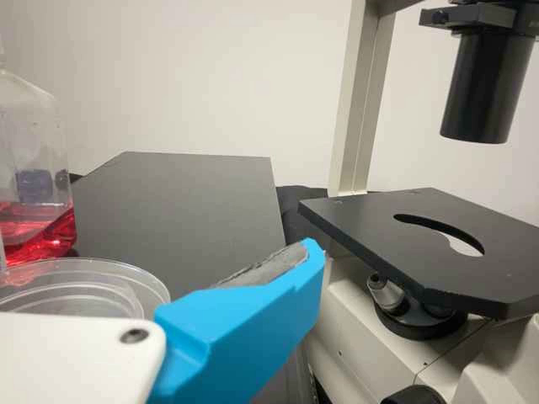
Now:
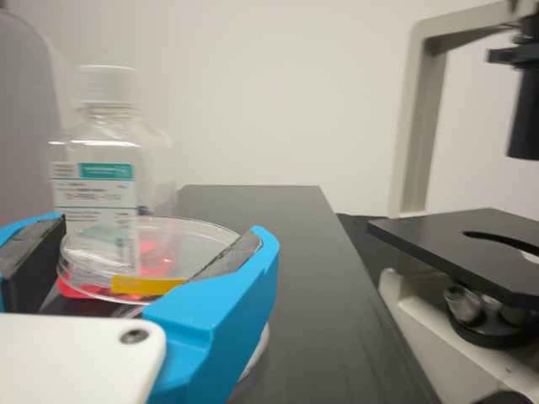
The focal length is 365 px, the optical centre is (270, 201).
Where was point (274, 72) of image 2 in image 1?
[234, 32]
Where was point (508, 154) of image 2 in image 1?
[441, 133]
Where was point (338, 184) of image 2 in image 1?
[300, 156]
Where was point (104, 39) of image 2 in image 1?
out of view
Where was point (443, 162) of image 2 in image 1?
[405, 136]
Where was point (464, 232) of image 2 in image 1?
[396, 216]
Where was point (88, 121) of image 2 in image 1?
out of view
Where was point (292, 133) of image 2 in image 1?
[253, 99]
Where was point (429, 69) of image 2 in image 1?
[373, 32]
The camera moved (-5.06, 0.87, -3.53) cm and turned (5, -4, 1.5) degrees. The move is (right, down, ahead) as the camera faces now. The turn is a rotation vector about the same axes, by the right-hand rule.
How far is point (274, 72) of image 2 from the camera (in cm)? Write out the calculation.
Same point in image 1: (234, 32)
Lens distortion: small
Without the rotation = (234, 32) rotated by (-5, 4, -1.5) degrees = (257, 71)
Shift in x = 257 - 274 = -17 px
Pixels from centre = 257 - 270 = -13 px
Depth = (focal length * move right - pixels from centre * move ahead) / shift = (365 * (-5.06) - (-13) * (-3.53)) / (-17) = (-1846.9 - 45.89) / (-17) = -1892.79 / (-17) = 111.3 cm
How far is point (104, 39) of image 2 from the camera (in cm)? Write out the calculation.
Same point in image 1: out of view, so can't triangulate
Estimated depth ~ 108.0 cm
